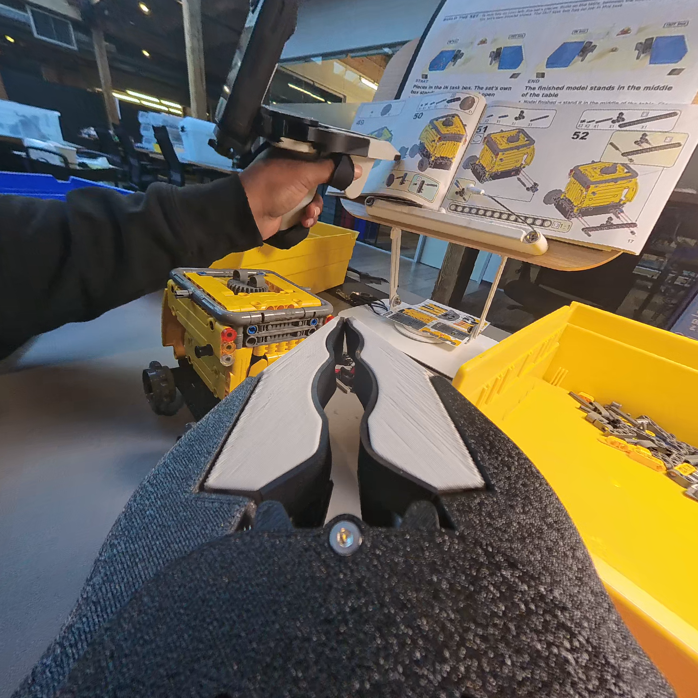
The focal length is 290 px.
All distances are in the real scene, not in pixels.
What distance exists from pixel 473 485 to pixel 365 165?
0.338 metres

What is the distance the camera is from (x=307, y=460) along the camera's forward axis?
69 millimetres

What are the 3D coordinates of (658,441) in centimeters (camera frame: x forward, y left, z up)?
(28.7, -30.3, -9.1)

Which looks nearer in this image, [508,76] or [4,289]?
[4,289]

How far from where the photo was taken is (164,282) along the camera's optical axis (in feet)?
0.946

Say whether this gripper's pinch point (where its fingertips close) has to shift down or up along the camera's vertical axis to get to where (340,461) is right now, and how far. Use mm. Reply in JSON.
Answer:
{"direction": "down", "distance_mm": 100}

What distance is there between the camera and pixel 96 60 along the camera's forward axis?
15.287ft

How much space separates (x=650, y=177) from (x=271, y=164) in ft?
1.101

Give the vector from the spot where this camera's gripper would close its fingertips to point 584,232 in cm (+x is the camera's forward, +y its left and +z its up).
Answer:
(11.6, -21.6, 9.3)

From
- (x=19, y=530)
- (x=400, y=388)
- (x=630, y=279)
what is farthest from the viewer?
(x=630, y=279)

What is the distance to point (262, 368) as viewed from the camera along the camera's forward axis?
0.195 meters

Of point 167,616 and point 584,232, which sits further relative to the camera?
point 584,232

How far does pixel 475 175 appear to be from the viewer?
32.1cm

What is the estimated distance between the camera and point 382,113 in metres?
0.382

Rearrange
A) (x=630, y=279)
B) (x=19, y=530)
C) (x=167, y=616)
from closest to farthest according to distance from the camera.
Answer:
(x=167, y=616) < (x=19, y=530) < (x=630, y=279)

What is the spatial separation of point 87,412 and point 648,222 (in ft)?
1.579

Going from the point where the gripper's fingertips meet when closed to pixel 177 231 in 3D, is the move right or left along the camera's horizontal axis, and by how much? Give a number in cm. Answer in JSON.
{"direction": "left", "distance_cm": 15.8}

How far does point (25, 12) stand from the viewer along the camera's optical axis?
419.6 centimetres

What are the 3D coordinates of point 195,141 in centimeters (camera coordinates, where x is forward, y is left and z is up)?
(349.1, 183.1, 247.2)

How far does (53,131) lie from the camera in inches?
78.68

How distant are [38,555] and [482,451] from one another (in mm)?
216

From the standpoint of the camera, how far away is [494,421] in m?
0.263

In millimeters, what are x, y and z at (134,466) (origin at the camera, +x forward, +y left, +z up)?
(193, 141, -78)

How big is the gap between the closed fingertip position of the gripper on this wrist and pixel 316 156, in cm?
21.8

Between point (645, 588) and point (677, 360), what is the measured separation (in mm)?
231
